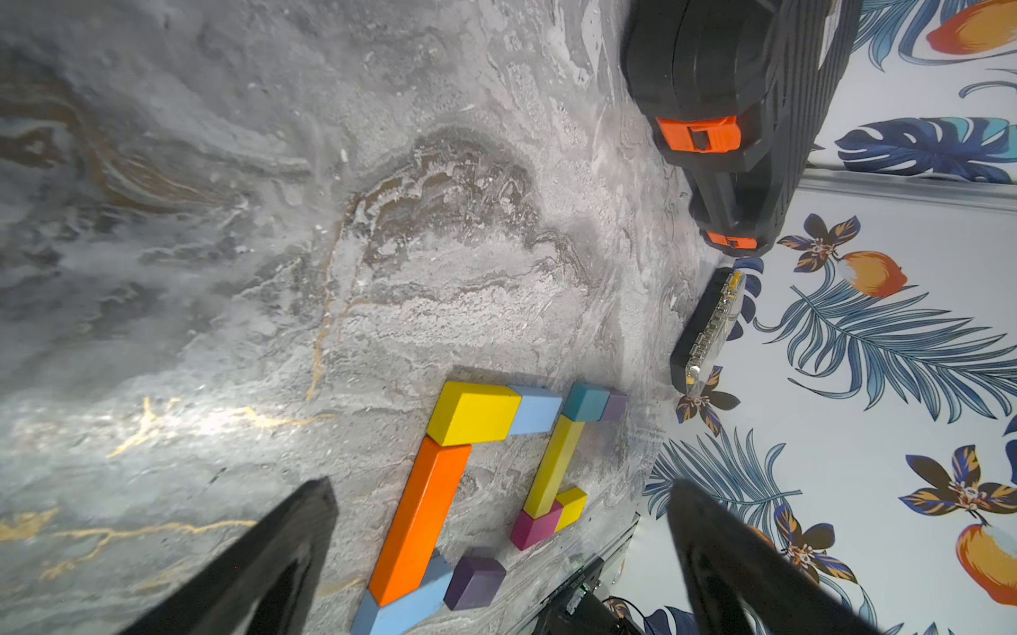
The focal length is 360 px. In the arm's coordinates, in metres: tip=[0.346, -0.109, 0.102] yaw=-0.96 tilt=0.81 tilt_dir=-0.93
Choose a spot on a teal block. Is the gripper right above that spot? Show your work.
Teal block: at (586, 401)
Going straight down, the gripper lands at: (347, 361)
Error right in the image ≈ 0.188 m
Error up in the image ≈ -0.128 m
Image right, in the arm's axes = (cos(yaw), sin(yaw)) = (cos(-0.96), sin(-0.96)) = (0.574, -0.819)
Image up, in the arm's axes = (-sin(yaw), cos(yaw)) = (0.819, 0.574)
Move = error right * image right + error up * image up = 0.188 * (0.574, -0.819) + (-0.128) * (0.819, 0.574) = (0.003, -0.227) m
New position = tip + move = (0.346, -0.109) + (0.003, -0.227) = (0.349, -0.336) m
Distance to move = sqrt(0.003^2 + (-0.227)^2) = 0.227 m
Lined up (within 0.02 m)? 0.227 >= 0.02, so no
